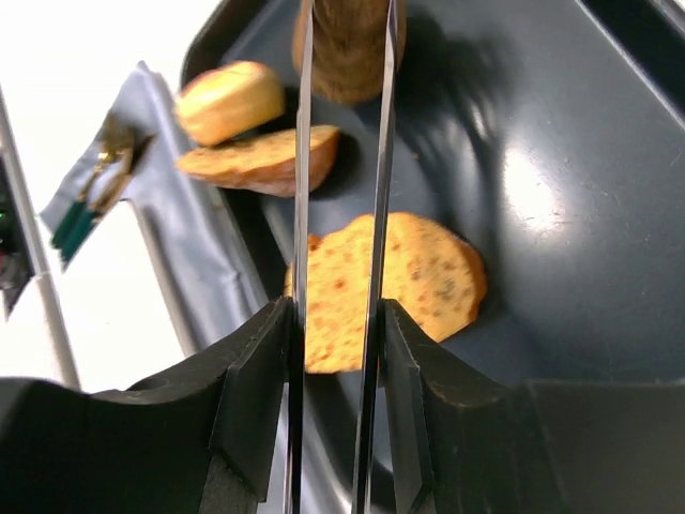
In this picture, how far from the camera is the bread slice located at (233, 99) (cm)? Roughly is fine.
Somewhere near 24 cm.

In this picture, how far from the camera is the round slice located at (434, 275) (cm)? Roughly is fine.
Somewhere near 20 cm.

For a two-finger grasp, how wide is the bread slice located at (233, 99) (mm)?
Close to 38 mm.

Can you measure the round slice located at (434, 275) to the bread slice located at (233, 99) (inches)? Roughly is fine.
~6 in

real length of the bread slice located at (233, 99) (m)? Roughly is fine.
0.06 m or so.

